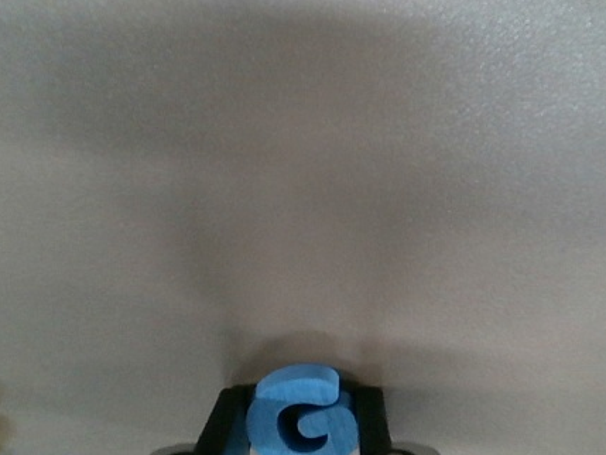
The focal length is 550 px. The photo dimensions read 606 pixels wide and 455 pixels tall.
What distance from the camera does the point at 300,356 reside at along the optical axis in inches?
6.02

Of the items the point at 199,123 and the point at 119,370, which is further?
the point at 119,370

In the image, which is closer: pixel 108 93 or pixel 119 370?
pixel 108 93

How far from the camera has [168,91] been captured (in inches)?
5.29

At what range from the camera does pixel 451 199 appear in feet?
0.445

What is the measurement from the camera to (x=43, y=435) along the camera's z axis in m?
0.169

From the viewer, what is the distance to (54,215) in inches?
5.79

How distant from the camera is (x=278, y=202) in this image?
0.140 metres

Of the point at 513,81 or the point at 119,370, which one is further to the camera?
the point at 119,370

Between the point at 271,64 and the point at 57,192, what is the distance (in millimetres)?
65

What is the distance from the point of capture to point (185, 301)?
0.151 meters

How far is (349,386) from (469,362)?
34 mm

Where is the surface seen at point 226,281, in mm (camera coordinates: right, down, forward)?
(-20, 15, 148)

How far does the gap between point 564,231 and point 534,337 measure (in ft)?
0.100

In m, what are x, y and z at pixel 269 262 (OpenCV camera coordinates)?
(-0.009, 0.009, 0.145)

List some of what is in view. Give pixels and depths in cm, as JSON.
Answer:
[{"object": "curled blue letter", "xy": [301, 416], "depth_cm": 14.9}]

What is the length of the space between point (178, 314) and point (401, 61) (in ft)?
0.291

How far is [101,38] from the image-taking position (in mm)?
132
